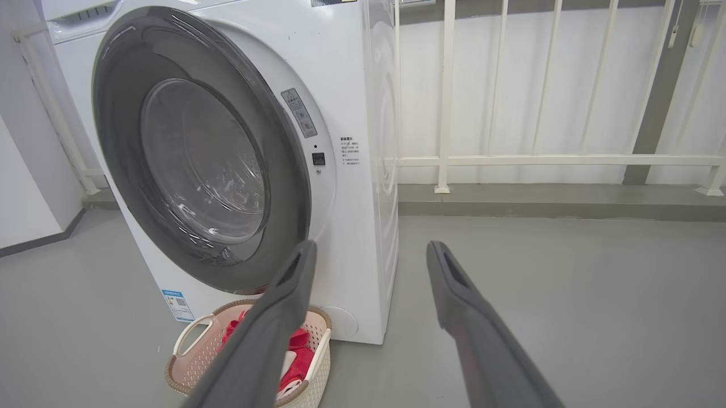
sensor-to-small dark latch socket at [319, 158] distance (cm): 49.5
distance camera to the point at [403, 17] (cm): 115.8
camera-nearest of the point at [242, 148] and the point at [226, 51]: point at [226, 51]
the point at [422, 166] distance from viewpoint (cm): 146.7
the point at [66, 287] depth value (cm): 104.7
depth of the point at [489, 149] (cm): 131.5
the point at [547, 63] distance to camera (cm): 115.6
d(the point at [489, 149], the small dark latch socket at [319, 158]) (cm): 109.2
